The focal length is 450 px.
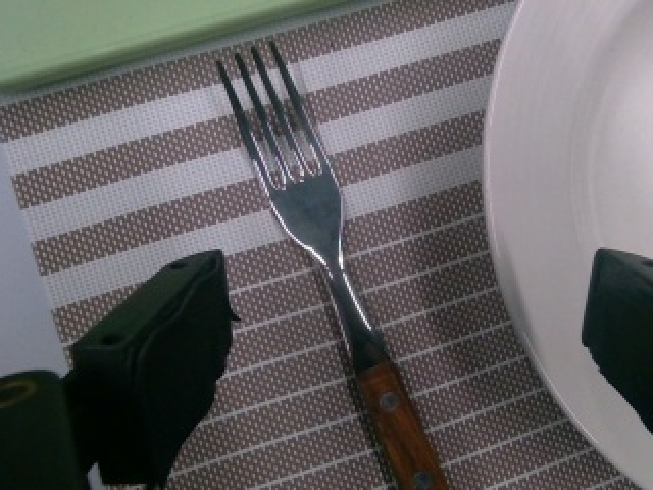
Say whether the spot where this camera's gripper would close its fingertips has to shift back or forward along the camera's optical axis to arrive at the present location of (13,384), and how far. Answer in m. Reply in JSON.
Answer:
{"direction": "back", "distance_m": 0.046}

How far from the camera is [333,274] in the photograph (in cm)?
14.8

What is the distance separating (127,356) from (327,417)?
9.7cm

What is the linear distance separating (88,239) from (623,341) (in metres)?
0.154

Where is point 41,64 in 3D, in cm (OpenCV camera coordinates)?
(-8.8, -5.6, 14.6)

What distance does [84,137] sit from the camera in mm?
153

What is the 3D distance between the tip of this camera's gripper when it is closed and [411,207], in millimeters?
46

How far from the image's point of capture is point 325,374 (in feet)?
0.487

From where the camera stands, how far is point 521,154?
4.63 inches

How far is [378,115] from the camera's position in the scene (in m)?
0.154

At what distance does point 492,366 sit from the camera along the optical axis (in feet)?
0.484

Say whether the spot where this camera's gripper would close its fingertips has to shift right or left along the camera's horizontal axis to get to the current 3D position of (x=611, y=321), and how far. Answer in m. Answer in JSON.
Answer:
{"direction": "right", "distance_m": 0.036}

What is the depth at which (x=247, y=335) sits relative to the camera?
0.491 ft

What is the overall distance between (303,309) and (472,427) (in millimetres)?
70

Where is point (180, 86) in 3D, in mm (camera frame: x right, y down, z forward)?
(-48, -53, 153)

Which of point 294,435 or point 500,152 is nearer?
point 500,152

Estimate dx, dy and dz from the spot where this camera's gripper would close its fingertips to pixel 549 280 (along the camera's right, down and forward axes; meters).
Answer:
(0.042, 0.004, 0.007)

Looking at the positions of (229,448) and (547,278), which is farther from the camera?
(229,448)

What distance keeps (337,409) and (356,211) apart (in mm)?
67

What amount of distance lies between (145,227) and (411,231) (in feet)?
0.290

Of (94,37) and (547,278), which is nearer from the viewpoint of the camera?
(547,278)

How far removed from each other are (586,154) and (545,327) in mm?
59

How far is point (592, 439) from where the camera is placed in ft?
0.363

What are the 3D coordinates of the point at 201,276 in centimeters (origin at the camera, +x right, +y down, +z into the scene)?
(-2.4, 0.6, 8.7)

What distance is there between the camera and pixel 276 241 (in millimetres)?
151
